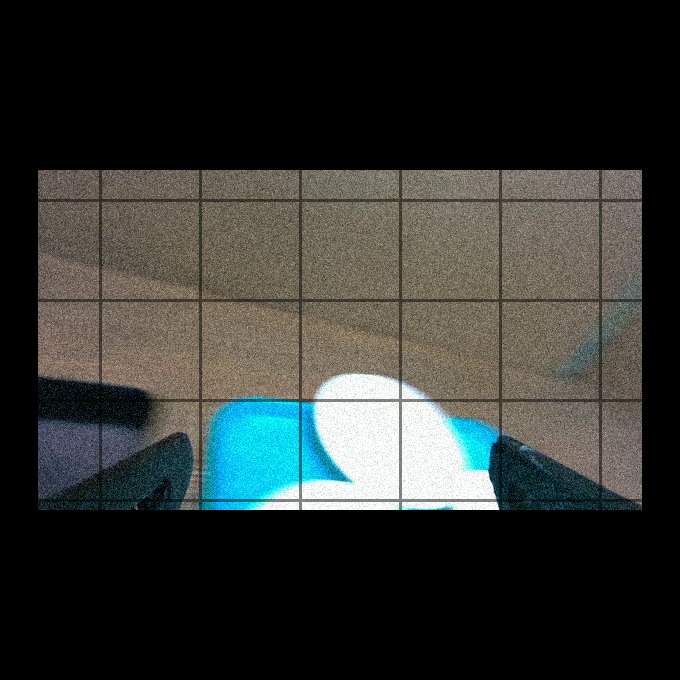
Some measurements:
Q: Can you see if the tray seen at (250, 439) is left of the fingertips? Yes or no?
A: Yes
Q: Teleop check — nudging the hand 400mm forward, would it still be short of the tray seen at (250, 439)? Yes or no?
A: No
